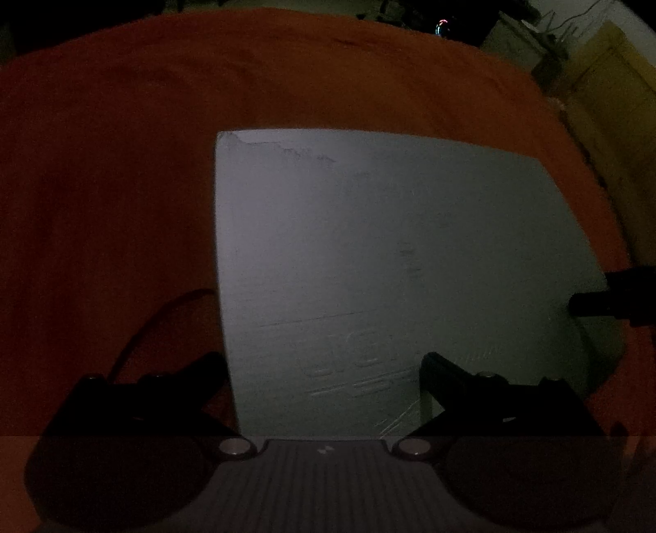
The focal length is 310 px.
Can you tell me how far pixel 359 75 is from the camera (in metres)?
0.409

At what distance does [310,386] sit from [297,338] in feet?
0.068

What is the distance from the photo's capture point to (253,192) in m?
0.153

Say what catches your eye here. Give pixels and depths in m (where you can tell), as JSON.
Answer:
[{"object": "flat pale grey sheet", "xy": [369, 267], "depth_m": 0.146}, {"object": "orange-red cloth", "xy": [122, 163], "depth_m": 0.265}, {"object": "thin dark cable", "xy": [143, 328]}]

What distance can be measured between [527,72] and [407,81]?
2.479ft

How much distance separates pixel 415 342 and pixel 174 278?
0.204 meters

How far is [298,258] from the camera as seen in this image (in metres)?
0.141

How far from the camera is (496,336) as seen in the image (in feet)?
0.493

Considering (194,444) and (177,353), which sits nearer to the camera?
(194,444)

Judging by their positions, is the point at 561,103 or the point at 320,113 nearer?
the point at 320,113

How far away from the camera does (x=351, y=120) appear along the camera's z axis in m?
0.355

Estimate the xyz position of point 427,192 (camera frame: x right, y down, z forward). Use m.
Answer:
(0.060, -0.056, 0.176)

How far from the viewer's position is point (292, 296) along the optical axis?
134 mm

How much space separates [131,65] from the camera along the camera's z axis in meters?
0.328

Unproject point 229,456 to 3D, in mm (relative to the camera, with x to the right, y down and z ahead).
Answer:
(-21, 36, 54)

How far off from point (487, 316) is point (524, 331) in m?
0.033

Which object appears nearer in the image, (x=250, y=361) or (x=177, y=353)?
(x=250, y=361)

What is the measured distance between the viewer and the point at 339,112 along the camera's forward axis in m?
0.357
